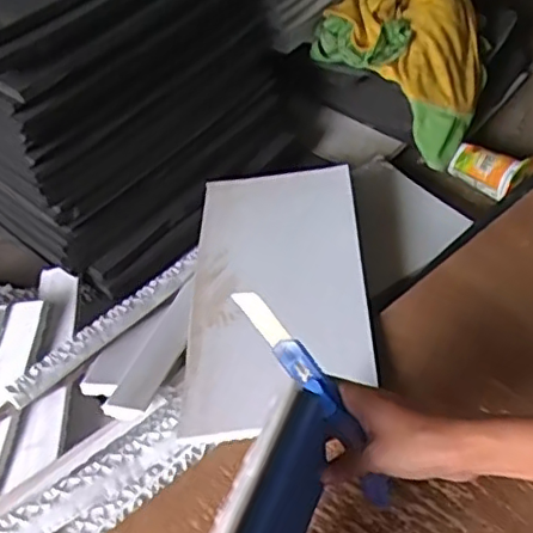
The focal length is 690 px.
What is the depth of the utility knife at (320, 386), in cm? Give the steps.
Edges: (250, 292), (390, 499)
True span parallel to the image plane ~ 17.1 cm
Span in pixels = sqrt((390 - 250)**2 + (499 - 292)**2) = 250 px
Depth = focal length * true span / span in pixels = 690 * 17.1 / 250 = 47.2 cm
